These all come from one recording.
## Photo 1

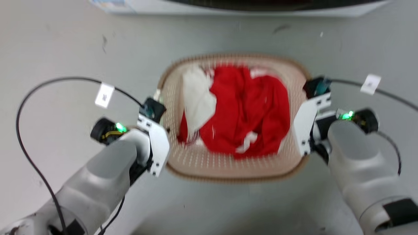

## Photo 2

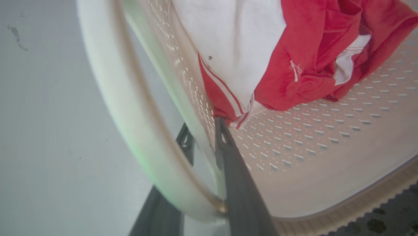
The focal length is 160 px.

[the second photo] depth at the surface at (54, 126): 27 cm.
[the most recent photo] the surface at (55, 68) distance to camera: 25 cm.
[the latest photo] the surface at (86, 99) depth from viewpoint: 27 cm.
